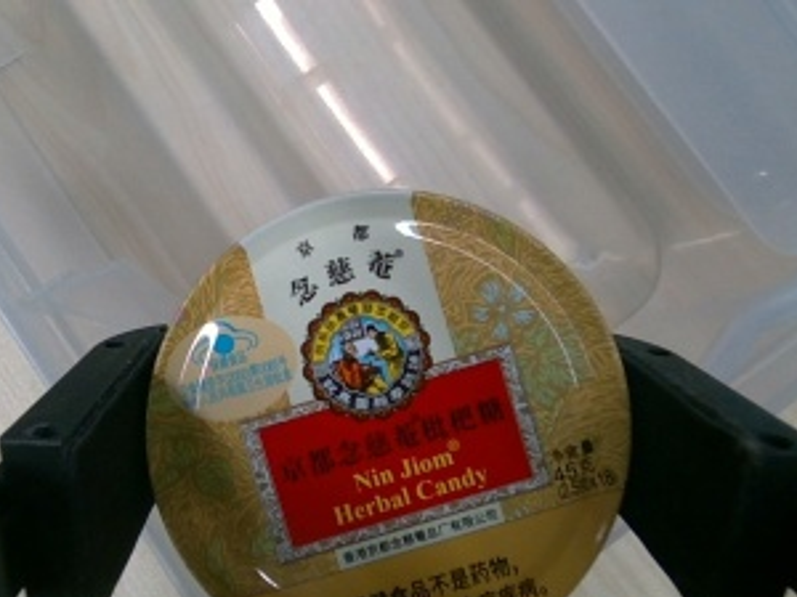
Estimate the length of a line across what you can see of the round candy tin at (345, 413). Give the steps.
True span: about 6.6 cm
Edge pixels: (150, 413), (628, 413)
Apparent span = 628 - 150 = 478 px
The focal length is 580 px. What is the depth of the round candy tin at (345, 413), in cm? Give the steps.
Distance = focal length * true span / apparent span = 580 * 6.6 / 478 = 8.0 cm
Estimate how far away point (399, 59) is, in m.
0.226
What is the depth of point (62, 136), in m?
0.218
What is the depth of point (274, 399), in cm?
7.9
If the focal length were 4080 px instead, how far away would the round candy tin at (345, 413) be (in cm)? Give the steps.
Distance = focal length * true span / apparent span = 4080 * 6.6 / 478 = 56.3 cm
